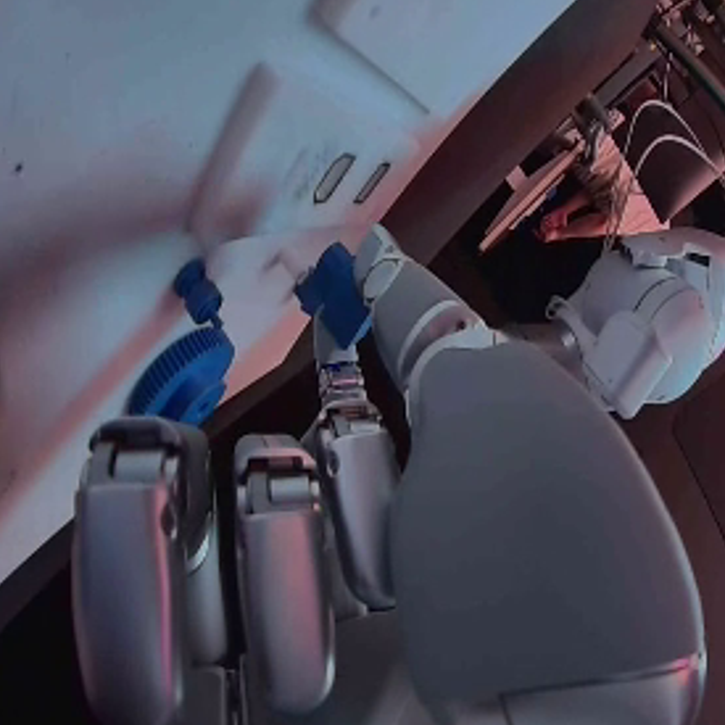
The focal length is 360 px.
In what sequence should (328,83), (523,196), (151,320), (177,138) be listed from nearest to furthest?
(177,138) → (328,83) → (151,320) → (523,196)

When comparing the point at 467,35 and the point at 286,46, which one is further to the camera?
the point at 467,35

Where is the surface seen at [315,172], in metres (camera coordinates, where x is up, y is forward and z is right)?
(0.058, 0.131, -0.019)

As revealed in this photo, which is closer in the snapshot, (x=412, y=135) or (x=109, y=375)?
(x=109, y=375)

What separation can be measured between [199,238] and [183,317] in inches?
1.81

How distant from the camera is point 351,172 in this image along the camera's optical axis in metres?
0.153

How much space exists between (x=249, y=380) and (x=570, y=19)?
33.9cm

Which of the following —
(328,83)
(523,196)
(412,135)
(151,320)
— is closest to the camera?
(328,83)

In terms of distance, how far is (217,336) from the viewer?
17.1cm

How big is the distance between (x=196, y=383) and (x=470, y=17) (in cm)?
17.4

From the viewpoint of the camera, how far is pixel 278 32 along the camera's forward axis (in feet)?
0.254

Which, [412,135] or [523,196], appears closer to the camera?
[412,135]

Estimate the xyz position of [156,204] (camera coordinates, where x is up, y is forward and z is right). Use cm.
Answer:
(3.6, 9.0, -5.9)

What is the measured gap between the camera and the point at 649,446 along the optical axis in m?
1.928

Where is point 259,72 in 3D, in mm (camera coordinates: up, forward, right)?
(62, 84, -29)

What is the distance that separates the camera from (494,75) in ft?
0.569

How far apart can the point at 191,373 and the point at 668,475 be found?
98.67 inches

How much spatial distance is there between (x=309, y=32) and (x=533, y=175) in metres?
1.551

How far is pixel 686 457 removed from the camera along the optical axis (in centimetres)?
156.7

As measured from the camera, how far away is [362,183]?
0.169 m

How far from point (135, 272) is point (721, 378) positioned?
304.6 centimetres

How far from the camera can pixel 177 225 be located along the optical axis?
0.105m

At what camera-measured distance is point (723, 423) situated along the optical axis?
144.5cm
